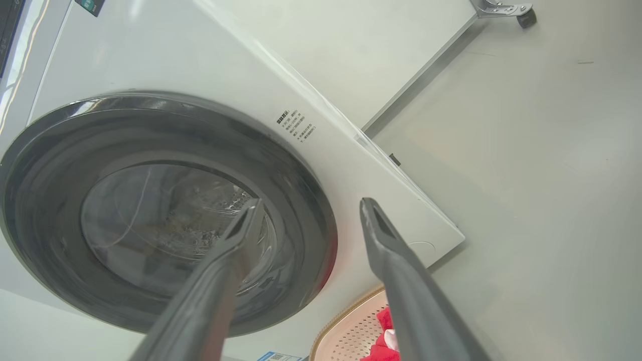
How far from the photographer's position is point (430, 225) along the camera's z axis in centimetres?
49.4

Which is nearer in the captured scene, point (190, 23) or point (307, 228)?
point (190, 23)

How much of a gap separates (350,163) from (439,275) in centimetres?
36.0

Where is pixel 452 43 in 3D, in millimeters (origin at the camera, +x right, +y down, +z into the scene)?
(499, -589, 919)

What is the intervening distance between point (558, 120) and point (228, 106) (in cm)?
68.3

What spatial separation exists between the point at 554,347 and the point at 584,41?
0.719m

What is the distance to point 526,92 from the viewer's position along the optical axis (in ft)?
2.090

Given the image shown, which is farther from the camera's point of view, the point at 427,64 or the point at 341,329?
the point at 427,64

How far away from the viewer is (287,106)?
0.336 metres

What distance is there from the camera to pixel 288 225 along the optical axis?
0.422 m

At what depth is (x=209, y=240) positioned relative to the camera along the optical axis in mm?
473

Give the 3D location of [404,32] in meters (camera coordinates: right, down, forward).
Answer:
(0.295, -0.586, 0.861)

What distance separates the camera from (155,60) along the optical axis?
286 millimetres

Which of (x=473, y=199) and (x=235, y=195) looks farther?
(x=473, y=199)

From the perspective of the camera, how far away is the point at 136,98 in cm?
28.9

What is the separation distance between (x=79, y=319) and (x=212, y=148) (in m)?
0.515

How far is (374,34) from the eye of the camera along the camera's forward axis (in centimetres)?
85.0
